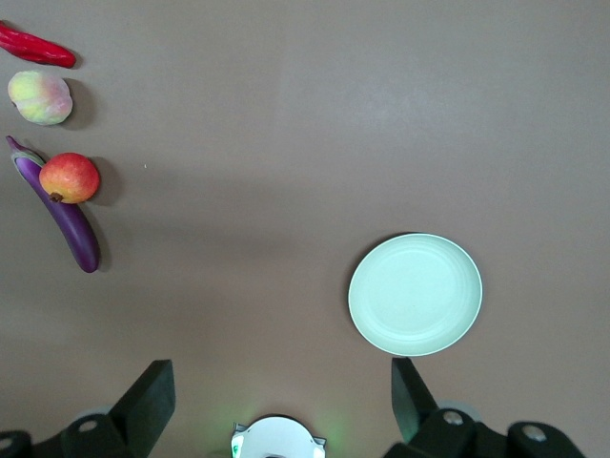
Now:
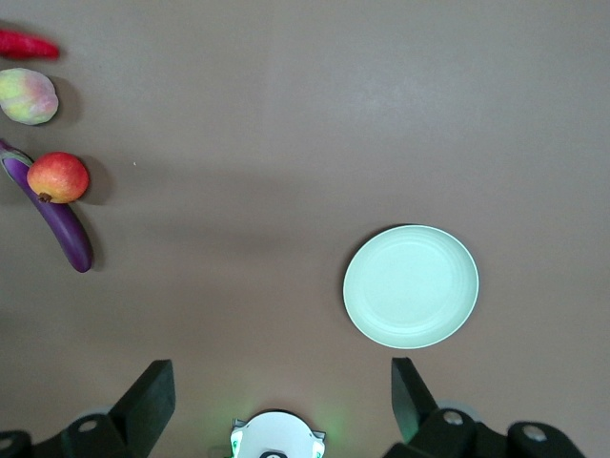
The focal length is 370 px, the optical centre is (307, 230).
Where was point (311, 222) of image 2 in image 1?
[318, 228]
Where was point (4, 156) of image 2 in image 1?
[16, 156]
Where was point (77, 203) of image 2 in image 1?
[87, 204]
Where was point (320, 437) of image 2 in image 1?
[321, 443]
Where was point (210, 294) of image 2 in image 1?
[215, 297]
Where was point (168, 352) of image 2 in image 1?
[170, 354]
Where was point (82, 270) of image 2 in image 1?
[89, 270]
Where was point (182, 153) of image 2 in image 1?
[193, 157]
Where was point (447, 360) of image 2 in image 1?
[449, 368]
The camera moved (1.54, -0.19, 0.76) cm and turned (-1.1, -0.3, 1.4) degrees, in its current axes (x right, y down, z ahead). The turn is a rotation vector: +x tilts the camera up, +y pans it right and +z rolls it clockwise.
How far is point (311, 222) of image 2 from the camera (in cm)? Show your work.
In image 1: (318, 228)
Lens distortion: small
Without the rotation = (318, 228) rotated by (1.1, 0.3, -1.4) degrees = (320, 221)
Shift in x = 320 − 311 = 9 px, too small to triangulate
Depth by eye ≈ 61.7 cm
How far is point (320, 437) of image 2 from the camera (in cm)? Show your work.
In image 1: (321, 443)
Lens distortion: small
Without the rotation = (321, 443) rotated by (1.1, 0.3, -1.4) degrees = (328, 433)
Shift in x = 328 − 320 = 8 px, too small to triangulate
Depth by eye ≈ 72.6 cm
